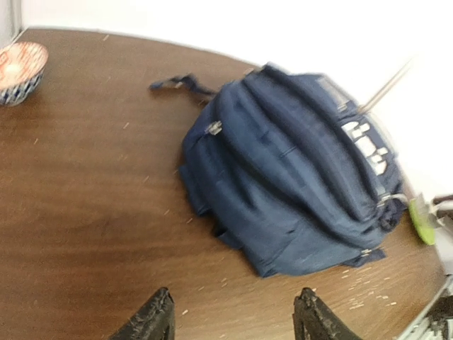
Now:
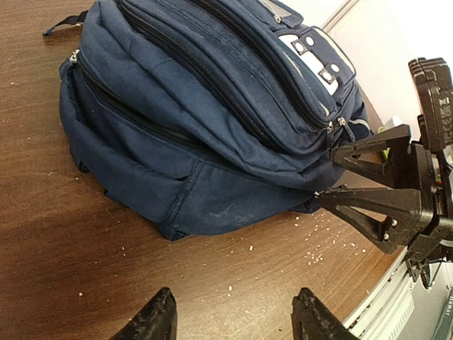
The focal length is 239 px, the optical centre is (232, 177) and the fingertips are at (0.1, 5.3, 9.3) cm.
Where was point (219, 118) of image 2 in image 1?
[322, 193]
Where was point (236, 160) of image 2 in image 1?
[328, 223]
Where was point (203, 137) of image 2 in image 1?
[310, 206]
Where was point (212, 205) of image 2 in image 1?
[301, 253]
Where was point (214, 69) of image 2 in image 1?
[323, 159]
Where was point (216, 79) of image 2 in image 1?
[325, 167]
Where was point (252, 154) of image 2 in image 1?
[337, 219]
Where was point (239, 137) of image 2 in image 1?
[332, 207]
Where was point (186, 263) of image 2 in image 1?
[268, 296]
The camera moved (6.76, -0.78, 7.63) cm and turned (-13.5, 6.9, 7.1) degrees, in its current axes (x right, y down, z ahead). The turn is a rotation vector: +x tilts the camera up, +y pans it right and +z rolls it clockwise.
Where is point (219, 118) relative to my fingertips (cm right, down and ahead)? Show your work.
Same point in image 1: (322, 193)
Lens distortion: too large to triangulate
Depth ≈ 15.0 cm
Right of the camera = (x - centre x) × depth / focal length = (219 - 232) × 15.0 / 239 = -0.8 cm
Down from the camera = (y - centre y) × depth / focal length = (118 - 177) × 15.0 / 239 = -3.7 cm
Offset = (right, down, depth) - fingertips = (-0.8, -3.7, 15.0) - (0.1, 5.3, 9.3) = (-0.9, -9.0, 5.7) cm
Between the fingers? no
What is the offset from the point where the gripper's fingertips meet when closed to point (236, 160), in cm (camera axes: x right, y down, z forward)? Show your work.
Same point in image 1: (328, 223)
Lens distortion: too large to triangulate
Depth ≈ 15.8 cm
Right of the camera = (x - centre x) × depth / focal length = (236 - 232) × 15.8 / 239 = 0.3 cm
Down from the camera = (y - centre y) × depth / focal length = (160 - 177) × 15.8 / 239 = -1.1 cm
Offset = (right, down, depth) - fingertips = (0.3, -1.1, 15.8) - (0.1, 5.3, 9.3) = (0.2, -6.4, 6.5) cm
Between the fingers? no
